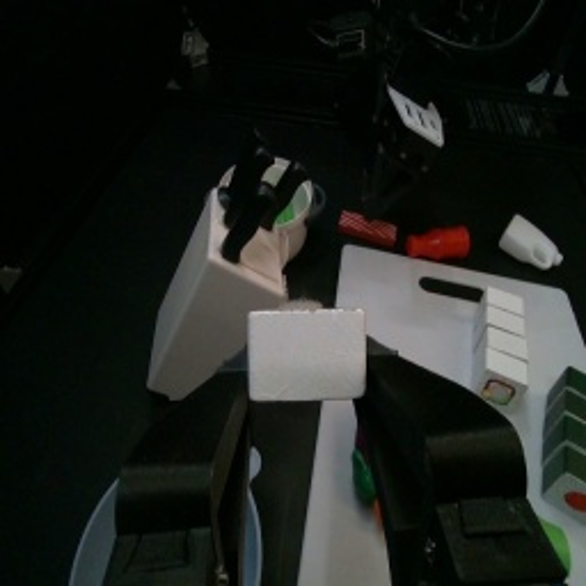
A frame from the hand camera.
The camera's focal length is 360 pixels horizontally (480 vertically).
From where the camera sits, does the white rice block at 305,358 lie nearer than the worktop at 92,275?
Yes
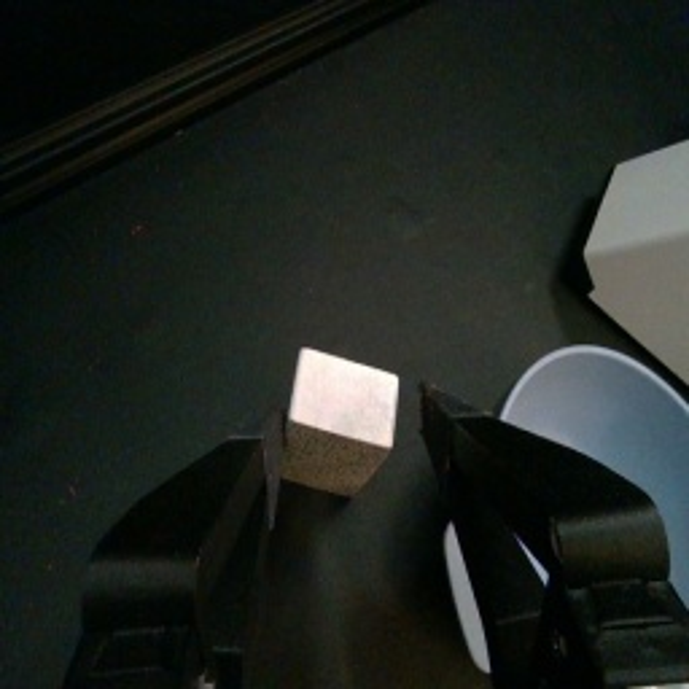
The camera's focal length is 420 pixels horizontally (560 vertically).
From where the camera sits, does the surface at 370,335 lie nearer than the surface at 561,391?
No
